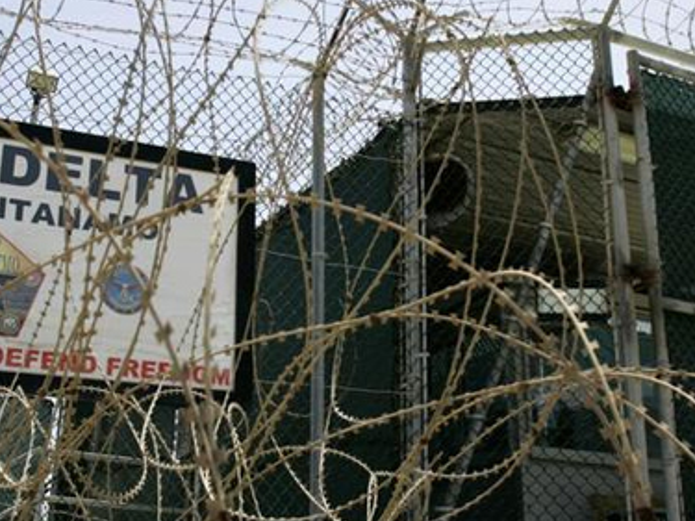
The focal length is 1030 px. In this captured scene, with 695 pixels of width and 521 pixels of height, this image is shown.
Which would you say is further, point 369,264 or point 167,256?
point 369,264

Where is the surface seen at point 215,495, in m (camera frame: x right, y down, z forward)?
(-0.16, 0.28, 1.23)

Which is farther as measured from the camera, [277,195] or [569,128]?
[569,128]

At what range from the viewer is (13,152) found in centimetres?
550

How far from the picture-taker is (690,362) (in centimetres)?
562

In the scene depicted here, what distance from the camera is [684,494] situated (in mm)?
6225

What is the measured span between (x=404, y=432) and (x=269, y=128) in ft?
8.54

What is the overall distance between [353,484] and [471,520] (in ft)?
2.78

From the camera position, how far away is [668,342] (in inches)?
222

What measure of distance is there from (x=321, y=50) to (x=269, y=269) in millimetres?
2829

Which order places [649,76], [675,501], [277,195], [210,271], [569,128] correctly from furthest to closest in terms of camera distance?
[569,128], [649,76], [675,501], [277,195], [210,271]

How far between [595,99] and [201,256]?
91.9 inches

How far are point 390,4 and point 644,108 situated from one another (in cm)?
288

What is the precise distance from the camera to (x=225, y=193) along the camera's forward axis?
1519 millimetres

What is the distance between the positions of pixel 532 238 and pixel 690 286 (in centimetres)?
268

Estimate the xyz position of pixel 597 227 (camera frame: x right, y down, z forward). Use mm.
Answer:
(2000, -270, 8443)

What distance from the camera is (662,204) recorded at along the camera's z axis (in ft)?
20.2

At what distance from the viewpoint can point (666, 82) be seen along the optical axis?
19.8ft

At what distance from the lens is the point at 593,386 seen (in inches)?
71.3

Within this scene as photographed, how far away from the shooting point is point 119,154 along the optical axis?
5.61m

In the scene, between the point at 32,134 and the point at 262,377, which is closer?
the point at 32,134

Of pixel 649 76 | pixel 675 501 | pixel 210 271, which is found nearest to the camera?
pixel 210 271

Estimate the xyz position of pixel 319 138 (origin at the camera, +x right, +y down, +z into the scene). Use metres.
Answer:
(-0.14, -0.59, 4.94)
